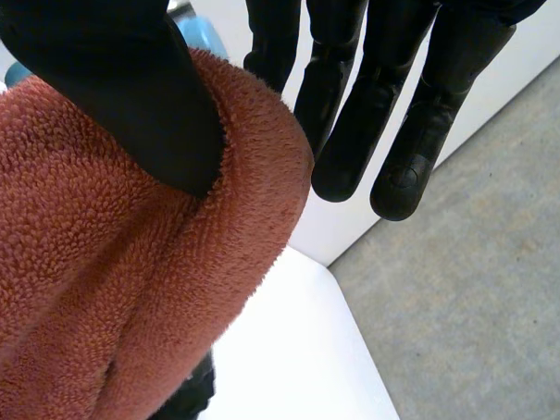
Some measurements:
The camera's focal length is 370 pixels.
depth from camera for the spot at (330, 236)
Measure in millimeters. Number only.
1003

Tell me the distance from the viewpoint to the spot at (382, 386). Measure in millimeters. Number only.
773

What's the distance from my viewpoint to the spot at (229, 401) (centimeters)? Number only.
45.7

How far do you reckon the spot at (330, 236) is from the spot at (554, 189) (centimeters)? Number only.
51.1

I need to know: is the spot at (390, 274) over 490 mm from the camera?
Yes.

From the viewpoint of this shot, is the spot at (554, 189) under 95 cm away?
Yes.

